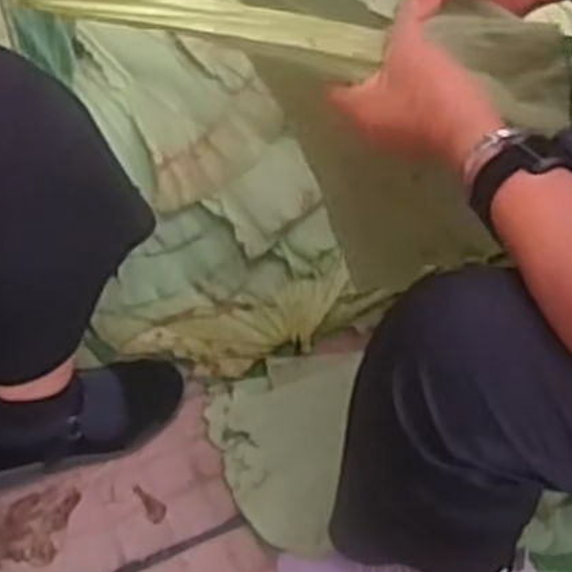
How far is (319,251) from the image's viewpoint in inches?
42.34

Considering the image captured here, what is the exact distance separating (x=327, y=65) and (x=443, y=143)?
9.0cm

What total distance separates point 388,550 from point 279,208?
0.424m

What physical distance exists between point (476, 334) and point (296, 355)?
1.655 ft

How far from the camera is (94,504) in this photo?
0.991m

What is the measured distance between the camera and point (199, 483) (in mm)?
998

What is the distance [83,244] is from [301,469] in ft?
1.019

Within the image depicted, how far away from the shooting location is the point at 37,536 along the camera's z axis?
0.972 metres

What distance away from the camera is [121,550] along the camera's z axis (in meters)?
0.963

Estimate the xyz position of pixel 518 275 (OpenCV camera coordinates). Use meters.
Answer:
(0.127, -0.005, 0.548)

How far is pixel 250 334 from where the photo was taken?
106.3cm

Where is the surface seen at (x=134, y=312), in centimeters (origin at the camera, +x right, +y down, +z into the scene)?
(-16.1, 3.0, 109.6)

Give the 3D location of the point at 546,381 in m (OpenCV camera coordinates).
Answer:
(0.143, 0.052, 0.542)

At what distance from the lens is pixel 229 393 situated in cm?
103.9

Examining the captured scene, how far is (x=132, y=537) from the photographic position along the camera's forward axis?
0.972m

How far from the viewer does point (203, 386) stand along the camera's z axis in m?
1.059

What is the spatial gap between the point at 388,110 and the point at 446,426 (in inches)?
8.15

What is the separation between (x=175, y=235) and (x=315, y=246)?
0.148 m
